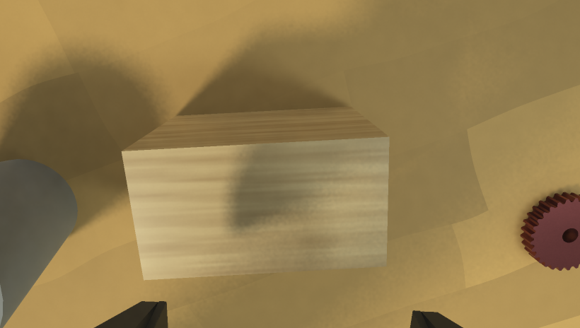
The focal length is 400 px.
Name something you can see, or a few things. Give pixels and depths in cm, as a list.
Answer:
- gear (551, 229): 22.4 cm
- block (259, 193): 14.4 cm

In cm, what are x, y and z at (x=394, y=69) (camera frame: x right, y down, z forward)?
(5.4, -4.9, 20.7)

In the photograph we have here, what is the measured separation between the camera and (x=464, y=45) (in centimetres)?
20.5

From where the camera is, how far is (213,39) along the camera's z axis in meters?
0.201

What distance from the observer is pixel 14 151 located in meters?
0.214

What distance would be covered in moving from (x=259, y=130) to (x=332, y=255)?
0.187 feet

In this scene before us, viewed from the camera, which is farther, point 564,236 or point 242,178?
point 564,236

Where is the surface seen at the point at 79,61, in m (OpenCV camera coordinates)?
(-0.106, -0.052, 0.202)

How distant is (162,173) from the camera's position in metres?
0.140

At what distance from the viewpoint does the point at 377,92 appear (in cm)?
21.0

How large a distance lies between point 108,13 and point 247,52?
70 millimetres

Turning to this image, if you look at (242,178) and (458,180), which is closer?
(242,178)

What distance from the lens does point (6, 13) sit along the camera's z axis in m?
0.195

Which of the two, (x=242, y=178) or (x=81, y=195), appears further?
(x=81, y=195)

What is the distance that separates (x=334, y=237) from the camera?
149mm

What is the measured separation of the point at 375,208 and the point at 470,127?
104mm

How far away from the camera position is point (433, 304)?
0.812 feet

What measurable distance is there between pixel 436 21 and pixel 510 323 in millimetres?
191
